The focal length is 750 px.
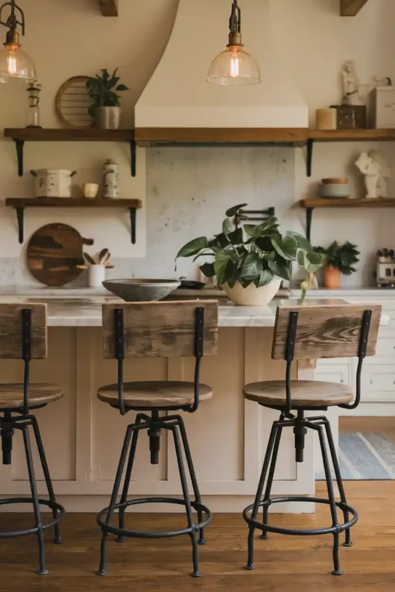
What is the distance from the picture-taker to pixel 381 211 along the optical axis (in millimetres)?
5496

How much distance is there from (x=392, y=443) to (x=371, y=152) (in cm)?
216

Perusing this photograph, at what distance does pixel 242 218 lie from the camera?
17.7ft

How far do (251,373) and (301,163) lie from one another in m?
2.75

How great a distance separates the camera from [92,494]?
3.10 m

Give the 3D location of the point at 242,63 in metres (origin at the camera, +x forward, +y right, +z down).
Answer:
(3.16, 0.19, -0.98)

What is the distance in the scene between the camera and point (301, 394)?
8.46 ft

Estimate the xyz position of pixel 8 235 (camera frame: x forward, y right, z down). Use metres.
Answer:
(5.47, -1.38, -0.45)

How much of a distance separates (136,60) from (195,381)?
353cm

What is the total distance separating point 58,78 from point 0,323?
3.42 m

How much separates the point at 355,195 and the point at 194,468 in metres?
3.04

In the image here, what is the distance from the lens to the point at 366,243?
18.1ft

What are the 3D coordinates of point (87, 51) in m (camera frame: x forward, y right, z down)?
(5.41, -0.80, -1.77)

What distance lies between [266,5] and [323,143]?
1041 millimetres

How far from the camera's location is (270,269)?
3080mm

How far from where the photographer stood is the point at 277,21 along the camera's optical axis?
214 inches

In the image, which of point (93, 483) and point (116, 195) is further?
point (116, 195)

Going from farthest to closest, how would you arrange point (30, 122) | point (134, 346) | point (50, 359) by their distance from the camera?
1. point (30, 122)
2. point (50, 359)
3. point (134, 346)

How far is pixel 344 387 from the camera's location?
2.71 m

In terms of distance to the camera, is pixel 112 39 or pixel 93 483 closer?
pixel 93 483

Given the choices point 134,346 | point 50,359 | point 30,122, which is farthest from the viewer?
point 30,122

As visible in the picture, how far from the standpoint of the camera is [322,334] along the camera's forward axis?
2477 millimetres

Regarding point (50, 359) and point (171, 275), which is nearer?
point (50, 359)
